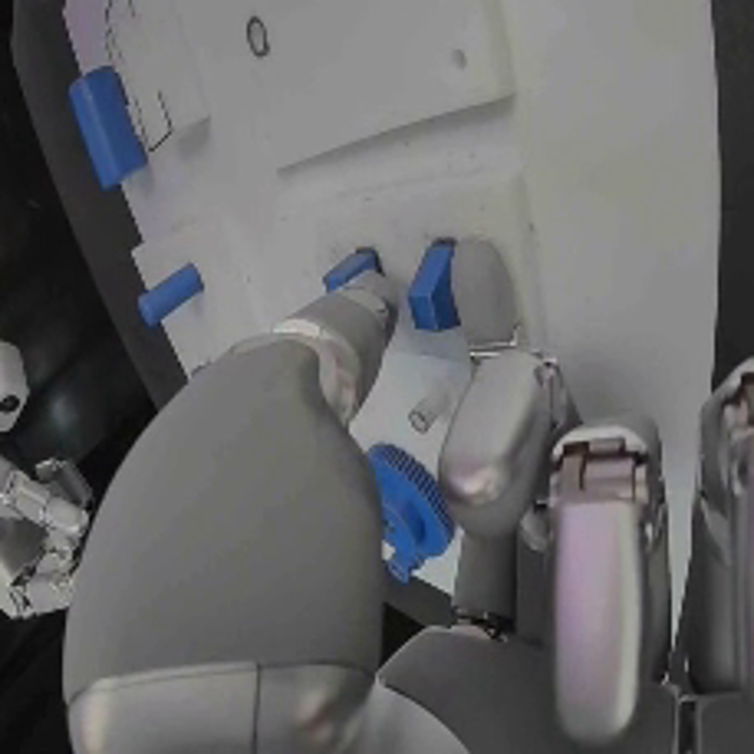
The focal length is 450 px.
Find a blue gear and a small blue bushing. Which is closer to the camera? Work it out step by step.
Blue gear: at (416, 521), depth ≈ 23.5 cm
Small blue bushing: at (97, 97), depth ≈ 20.9 cm
Comparison: 20.9 < 23.5
Closer to the camera: small blue bushing
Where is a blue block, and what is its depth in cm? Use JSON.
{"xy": [432, 301], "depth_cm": 12.8}
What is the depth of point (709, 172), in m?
0.091
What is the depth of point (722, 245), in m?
0.098
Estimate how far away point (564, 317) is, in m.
0.134
